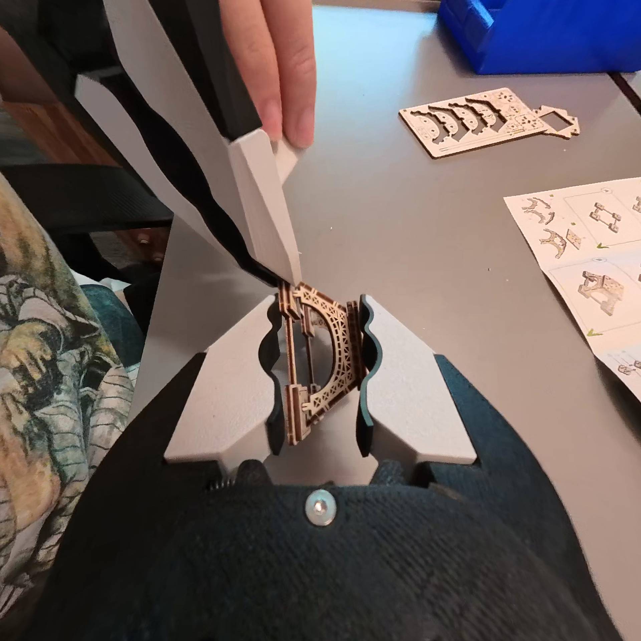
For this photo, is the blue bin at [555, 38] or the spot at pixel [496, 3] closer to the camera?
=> the blue bin at [555, 38]
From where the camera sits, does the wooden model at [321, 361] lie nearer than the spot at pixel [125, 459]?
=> no
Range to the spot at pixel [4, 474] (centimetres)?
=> 12.5 cm
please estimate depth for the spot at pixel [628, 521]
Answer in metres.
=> 0.179 m
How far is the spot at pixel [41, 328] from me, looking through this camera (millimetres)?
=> 161 mm
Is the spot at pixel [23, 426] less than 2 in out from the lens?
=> no
